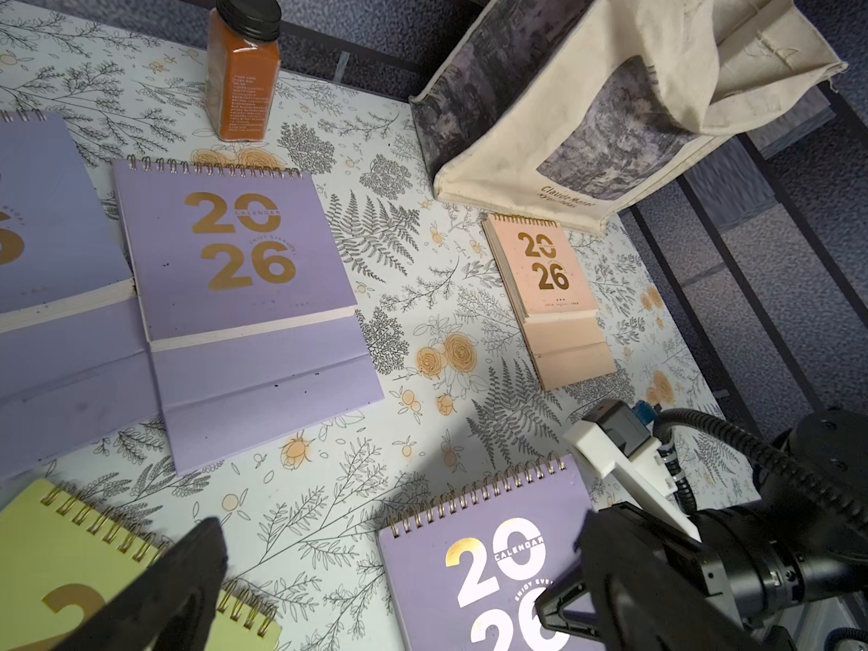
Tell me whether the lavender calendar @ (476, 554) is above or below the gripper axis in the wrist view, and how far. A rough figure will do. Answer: It's 16 cm down.
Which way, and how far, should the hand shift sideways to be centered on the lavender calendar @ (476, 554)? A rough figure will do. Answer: About 5 cm right.
